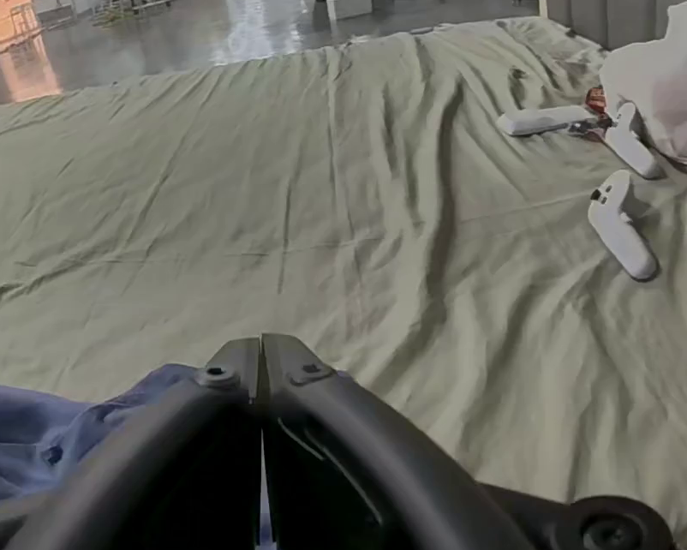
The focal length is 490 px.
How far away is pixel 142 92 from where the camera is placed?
1023mm

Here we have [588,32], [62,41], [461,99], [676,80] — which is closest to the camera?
[676,80]

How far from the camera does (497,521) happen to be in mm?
62

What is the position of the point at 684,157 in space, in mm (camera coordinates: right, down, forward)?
(444, -114, 525)

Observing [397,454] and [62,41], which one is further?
[62,41]

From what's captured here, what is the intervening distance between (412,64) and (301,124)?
314 mm

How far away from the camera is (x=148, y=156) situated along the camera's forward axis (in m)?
0.757

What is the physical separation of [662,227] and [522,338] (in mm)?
229

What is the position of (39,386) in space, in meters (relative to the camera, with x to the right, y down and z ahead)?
(-0.280, 0.125, 0.407)

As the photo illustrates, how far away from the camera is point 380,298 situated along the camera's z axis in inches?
18.60

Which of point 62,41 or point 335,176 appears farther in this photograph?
point 62,41

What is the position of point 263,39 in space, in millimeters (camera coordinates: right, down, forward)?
(-559, -1674, 3165)

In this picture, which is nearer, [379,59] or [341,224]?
[341,224]

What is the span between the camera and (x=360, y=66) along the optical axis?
3.158ft

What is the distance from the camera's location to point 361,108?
79.6cm

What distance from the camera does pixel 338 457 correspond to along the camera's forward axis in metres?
0.079

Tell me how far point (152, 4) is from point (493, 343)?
589.8 centimetres

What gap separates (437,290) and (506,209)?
0.152 m

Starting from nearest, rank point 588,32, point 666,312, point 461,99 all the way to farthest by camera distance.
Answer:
point 666,312
point 461,99
point 588,32

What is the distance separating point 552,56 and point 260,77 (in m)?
0.624

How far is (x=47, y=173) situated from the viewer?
2.459ft

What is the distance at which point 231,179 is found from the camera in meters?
0.670

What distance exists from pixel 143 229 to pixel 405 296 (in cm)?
34.8
